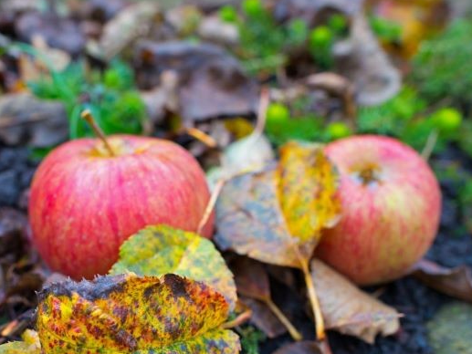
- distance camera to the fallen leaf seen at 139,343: 24.0 cm
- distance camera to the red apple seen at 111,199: 27.9 cm
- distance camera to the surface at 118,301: 23.5 cm
